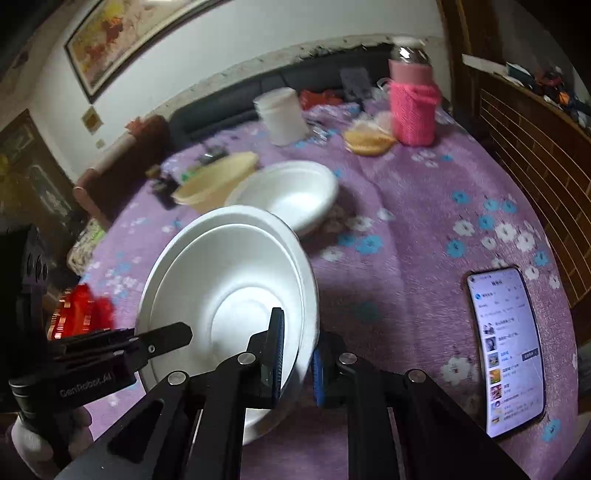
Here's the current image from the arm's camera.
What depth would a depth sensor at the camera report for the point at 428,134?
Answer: 27.7 centimetres
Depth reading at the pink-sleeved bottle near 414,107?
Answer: 24.8 centimetres
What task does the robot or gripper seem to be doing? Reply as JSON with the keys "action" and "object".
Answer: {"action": "gripping or handling", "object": "white bowl"}
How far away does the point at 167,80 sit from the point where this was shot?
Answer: 119.2 centimetres
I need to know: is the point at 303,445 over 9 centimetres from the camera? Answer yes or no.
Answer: Yes
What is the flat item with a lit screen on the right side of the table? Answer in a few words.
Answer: a smartphone
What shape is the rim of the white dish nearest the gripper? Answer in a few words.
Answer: round
